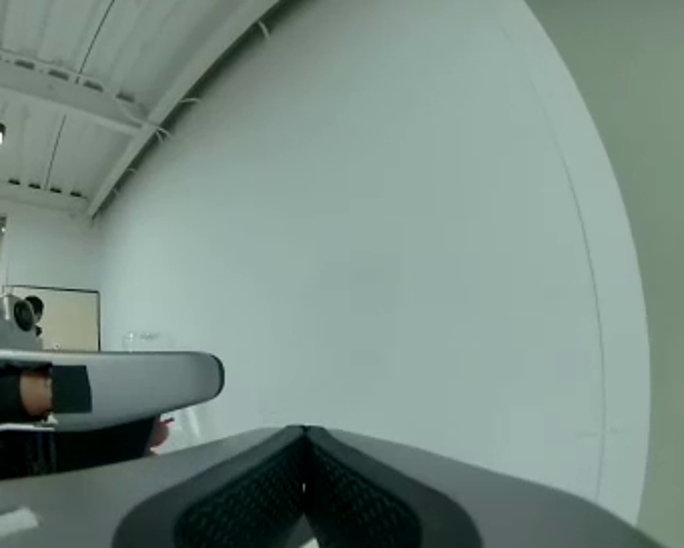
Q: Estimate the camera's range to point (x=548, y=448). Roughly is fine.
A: I'd estimate 0.5 meters.
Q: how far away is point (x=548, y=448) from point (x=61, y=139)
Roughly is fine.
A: Best guess: 3.5 meters.
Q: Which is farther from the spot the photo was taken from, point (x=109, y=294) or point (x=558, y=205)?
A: It's point (x=109, y=294).
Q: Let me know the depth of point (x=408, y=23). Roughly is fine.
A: Somewhere near 0.8 meters.
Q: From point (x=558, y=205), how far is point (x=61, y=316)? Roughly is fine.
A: It's about 4.0 meters.
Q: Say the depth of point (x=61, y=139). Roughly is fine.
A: About 1.9 meters.
